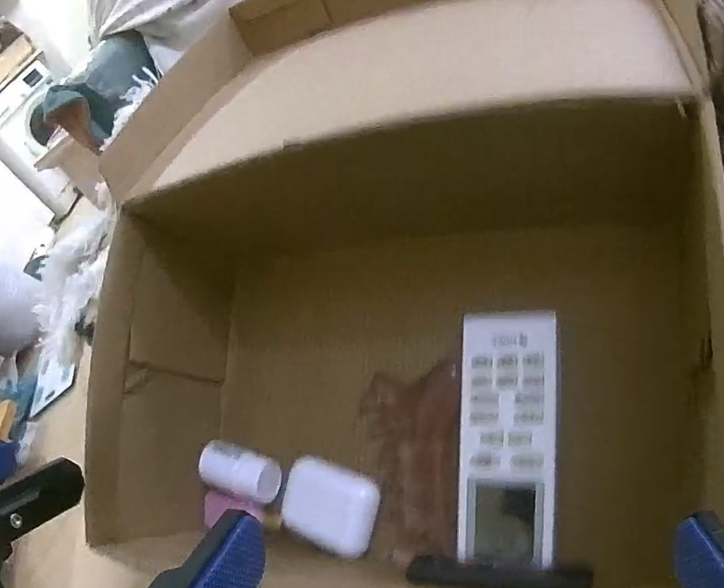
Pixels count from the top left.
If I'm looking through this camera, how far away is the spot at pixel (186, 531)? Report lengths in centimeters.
27.3 centimeters from the camera.
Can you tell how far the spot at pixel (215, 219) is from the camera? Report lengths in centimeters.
I'd say 27.2 centimeters.
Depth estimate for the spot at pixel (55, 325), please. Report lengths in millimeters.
Roughly 446 millimeters.
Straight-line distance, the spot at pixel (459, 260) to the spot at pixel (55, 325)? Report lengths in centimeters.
About 40.0 centimeters apart.
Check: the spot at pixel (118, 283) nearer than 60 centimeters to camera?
Yes.
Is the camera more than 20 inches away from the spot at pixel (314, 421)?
No.
